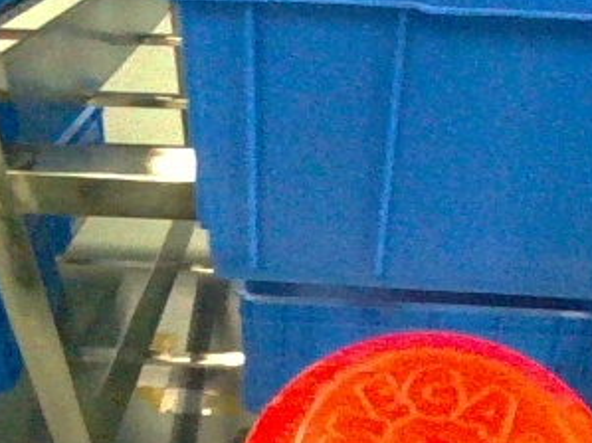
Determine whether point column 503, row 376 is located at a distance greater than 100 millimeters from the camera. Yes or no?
no

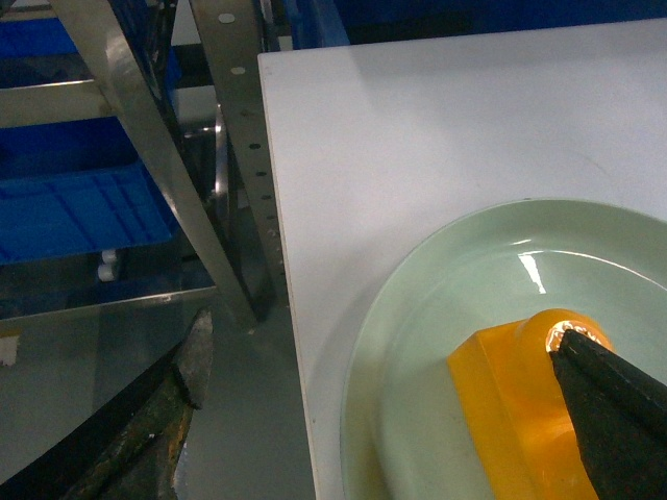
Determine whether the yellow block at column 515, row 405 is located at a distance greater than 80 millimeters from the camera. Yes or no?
yes

